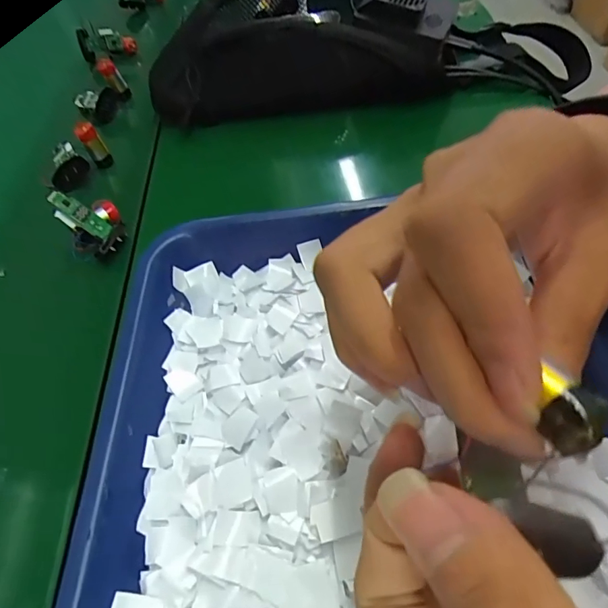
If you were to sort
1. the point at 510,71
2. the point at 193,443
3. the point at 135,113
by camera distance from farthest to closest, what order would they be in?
the point at 135,113 → the point at 510,71 → the point at 193,443

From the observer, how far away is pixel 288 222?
29.6 centimetres

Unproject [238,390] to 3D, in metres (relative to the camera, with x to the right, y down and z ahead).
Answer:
(-0.035, 0.046, 0.246)

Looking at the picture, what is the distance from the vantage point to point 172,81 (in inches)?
16.46

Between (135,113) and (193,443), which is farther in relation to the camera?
(135,113)

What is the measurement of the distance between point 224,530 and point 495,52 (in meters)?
0.43

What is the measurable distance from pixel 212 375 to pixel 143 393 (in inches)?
1.44

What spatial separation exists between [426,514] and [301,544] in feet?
0.41

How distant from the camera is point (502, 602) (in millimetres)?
80

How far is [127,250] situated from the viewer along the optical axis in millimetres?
360

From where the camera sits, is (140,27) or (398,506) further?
(140,27)

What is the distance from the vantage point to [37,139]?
1.668 feet

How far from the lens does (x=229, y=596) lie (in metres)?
0.19

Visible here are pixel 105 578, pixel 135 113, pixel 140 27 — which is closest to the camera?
pixel 105 578

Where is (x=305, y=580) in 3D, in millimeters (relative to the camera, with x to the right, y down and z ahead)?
(1, 113, 190)

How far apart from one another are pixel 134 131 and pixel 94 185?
0.11m

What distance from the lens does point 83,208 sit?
0.33m

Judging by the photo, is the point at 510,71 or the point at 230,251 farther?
the point at 510,71

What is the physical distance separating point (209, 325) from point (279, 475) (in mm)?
102

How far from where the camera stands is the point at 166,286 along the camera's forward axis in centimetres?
28.8

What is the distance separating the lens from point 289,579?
0.19 m

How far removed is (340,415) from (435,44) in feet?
1.06

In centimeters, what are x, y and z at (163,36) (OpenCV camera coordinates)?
(-19.9, -38.0, 65.8)
